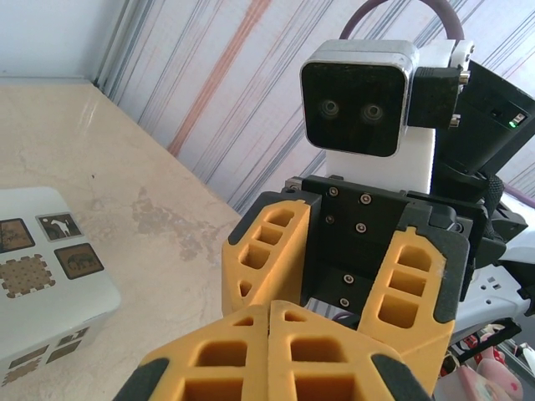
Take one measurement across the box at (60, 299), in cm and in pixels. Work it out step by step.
Physical size ≈ 17.9 cm
Endpoints: (60, 195), (60, 357)
Apparent size = 357 − 195 = 162 px
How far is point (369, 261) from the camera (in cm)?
16.0
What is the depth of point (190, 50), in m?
0.738
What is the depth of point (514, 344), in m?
1.038
